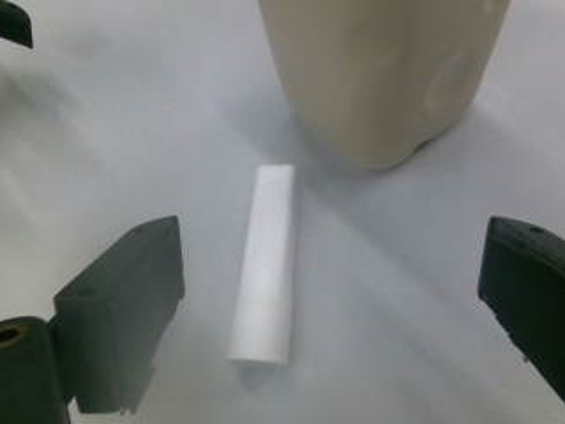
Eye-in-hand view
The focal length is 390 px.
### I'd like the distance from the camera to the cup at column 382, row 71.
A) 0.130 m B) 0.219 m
A

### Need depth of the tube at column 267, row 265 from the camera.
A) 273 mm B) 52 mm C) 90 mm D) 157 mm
D

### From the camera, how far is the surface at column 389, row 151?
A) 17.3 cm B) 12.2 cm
A

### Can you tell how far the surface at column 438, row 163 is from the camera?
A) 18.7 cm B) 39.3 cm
A

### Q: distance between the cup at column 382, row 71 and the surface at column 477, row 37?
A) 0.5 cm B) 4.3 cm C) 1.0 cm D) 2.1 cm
B

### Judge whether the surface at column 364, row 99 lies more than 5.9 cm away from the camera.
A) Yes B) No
A

